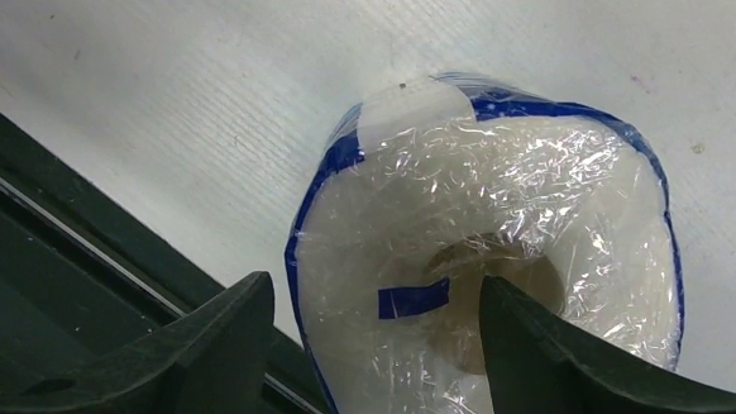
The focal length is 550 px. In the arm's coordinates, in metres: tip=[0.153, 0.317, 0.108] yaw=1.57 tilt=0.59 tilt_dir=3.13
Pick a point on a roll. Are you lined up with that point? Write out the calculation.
Roll: at (481, 179)
Where the gripper would land: (374, 282)
Offset right in the image: about 0.025 m
Offset up in the image: about 0.032 m
Image right, in the arm's axes = (cos(yaw), sin(yaw)) = (cos(1.57), sin(1.57)) = (0.001, 1.000)
Image up, in the arm's axes = (-sin(yaw), cos(yaw)) = (-1.000, 0.001)
Move = offset right * image right + offset up * image up = 0.025 * (0.001, 1.000) + 0.032 * (-1.000, 0.001) = (-0.032, 0.025) m
Target = tip + move = (0.153, 0.317) + (-0.032, 0.025) = (0.121, 0.342) m
Length of the move = sqrt((-0.032)^2 + 0.025^2) = 0.041 m
Lined up (within 0.02 m)? 0.041 >= 0.02, so no
